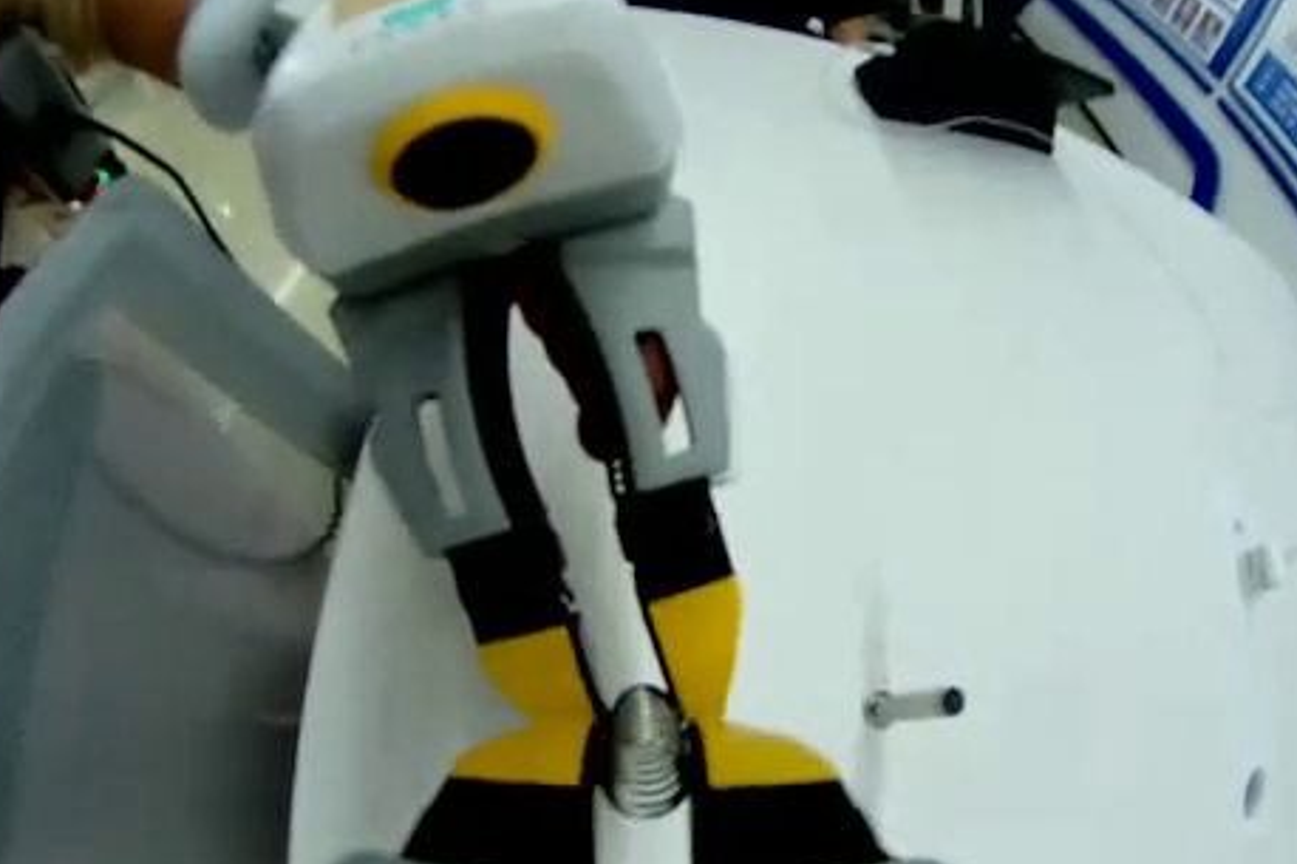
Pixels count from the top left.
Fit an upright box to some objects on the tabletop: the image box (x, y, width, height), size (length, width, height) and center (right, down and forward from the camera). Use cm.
small metal cylinder: [864, 686, 102, 45]; [1.6, 1.0, 5.8]; [10.0, 10.6, 19.6] cm

